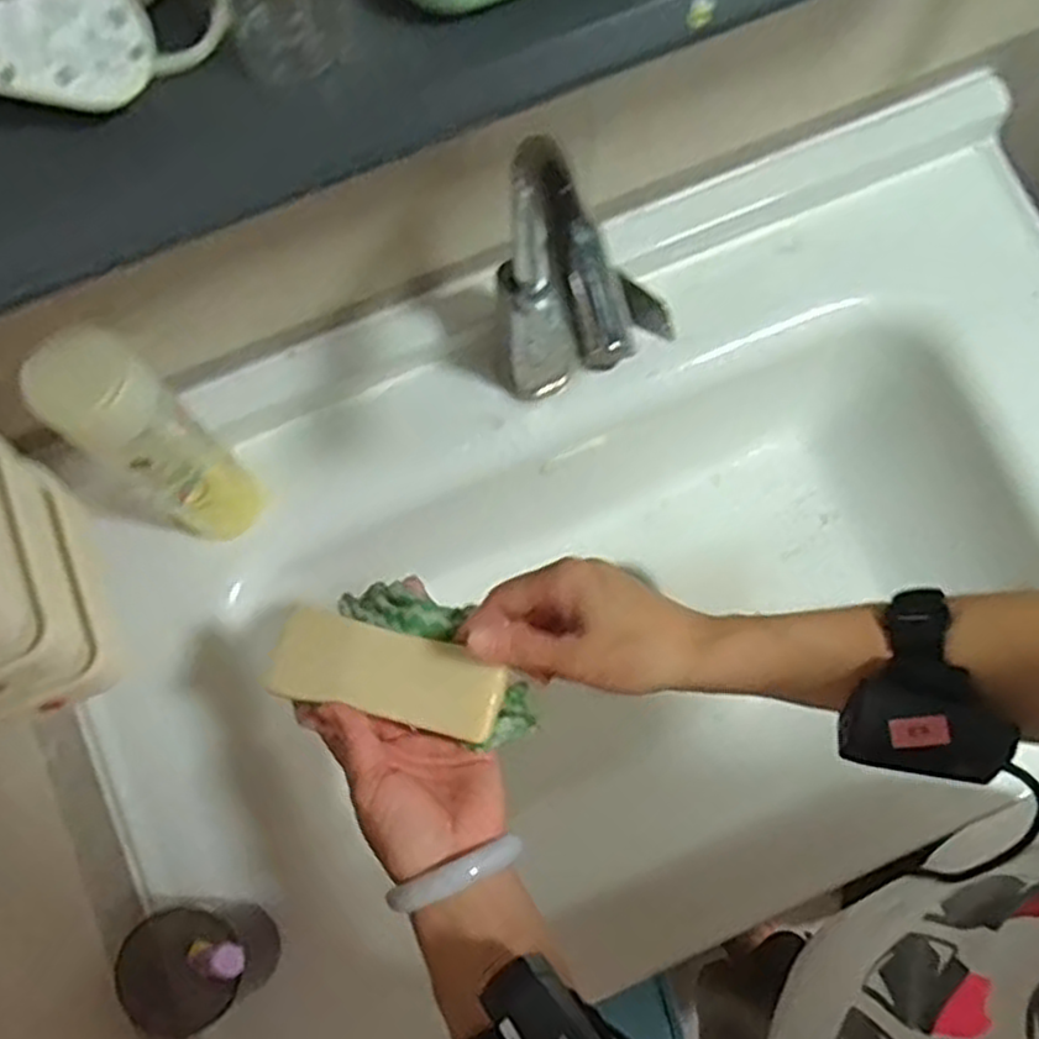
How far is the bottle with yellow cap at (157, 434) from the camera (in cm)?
56.8
